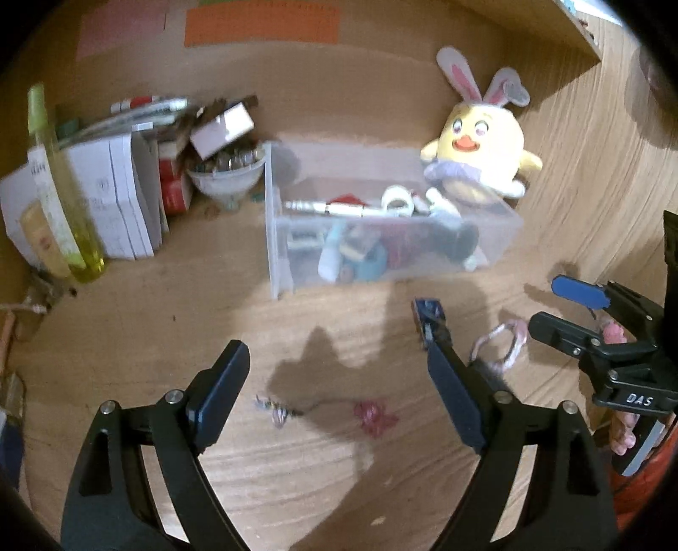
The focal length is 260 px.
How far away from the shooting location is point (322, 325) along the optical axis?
199 millimetres

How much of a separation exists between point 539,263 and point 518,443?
1.230 feet

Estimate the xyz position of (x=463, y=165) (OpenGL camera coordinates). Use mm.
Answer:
(178, 155, -316)

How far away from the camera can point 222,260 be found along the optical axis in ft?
0.769

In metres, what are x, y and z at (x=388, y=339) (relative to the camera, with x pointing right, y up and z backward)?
(0.039, -0.051, -0.197)

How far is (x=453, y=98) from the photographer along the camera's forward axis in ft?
1.177

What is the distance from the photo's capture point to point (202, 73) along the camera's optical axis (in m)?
0.229

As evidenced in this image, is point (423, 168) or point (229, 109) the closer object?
point (229, 109)

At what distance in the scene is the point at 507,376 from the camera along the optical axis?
0.584 feet

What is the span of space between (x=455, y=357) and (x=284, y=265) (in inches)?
5.37

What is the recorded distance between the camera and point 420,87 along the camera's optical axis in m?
0.335

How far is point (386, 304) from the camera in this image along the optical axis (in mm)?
222

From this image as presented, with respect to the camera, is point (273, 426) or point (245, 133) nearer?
point (273, 426)

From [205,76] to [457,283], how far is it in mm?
403

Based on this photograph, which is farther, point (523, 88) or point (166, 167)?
point (523, 88)

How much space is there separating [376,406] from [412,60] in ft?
1.500

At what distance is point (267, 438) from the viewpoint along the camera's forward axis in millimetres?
133
